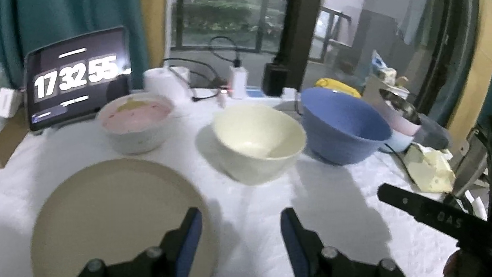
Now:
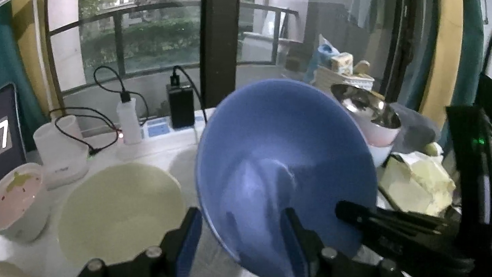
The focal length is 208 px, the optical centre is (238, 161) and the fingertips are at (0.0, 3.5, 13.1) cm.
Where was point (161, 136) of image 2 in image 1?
[258, 98]
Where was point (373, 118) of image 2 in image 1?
[403, 116]
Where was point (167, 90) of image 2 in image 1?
[267, 67]
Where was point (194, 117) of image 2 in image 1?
[282, 91]
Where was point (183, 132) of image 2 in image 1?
[275, 99]
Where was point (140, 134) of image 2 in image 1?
[243, 94]
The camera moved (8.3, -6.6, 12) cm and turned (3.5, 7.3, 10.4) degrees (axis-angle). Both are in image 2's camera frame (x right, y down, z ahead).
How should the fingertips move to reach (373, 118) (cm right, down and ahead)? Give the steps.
In image 1: (403, 116)
Lens distortion: too large to triangulate
Depth ≈ 25.7 cm
Right of the camera ≈ 20.0 cm
Down from the camera ≈ -6.4 cm
Offset = (right, down, depth) − fingertips = (20.0, -6.4, 25.7) − (0.0, 3.5, 13.1) = (20.0, -9.9, 12.6) cm
Between the fingers? no
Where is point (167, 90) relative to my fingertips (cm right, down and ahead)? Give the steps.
In image 1: (267, 67)
Lens distortion: too large to triangulate
Depth ≈ 28.7 cm
Right of the camera ≈ -10.8 cm
Down from the camera ≈ -10.8 cm
Offset = (right, down, depth) − fingertips = (-10.8, -10.8, 28.7) − (0.0, 3.5, 13.1) = (-10.8, -14.3, 15.6) cm
Between the fingers? no
